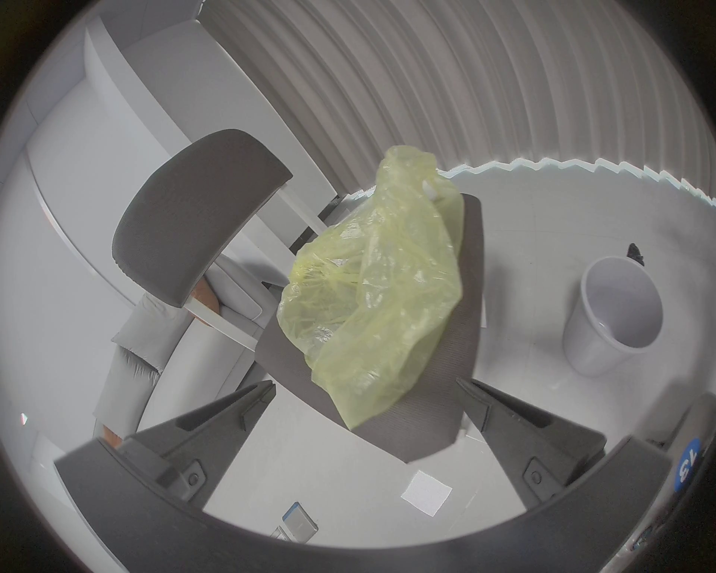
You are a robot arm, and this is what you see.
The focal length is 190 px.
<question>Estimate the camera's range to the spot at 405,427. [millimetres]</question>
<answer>Approx. 140 millimetres.</answer>
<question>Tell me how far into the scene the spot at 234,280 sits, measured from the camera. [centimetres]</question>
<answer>Approx. 76.2 centimetres.</answer>
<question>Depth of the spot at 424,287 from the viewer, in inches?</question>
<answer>Approx. 5.6 inches.</answer>
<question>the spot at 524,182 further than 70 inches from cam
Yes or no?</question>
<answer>No.</answer>
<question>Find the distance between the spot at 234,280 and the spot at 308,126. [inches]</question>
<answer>Approx. 63.3 inches.</answer>
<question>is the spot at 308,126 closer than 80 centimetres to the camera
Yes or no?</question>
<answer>No.</answer>
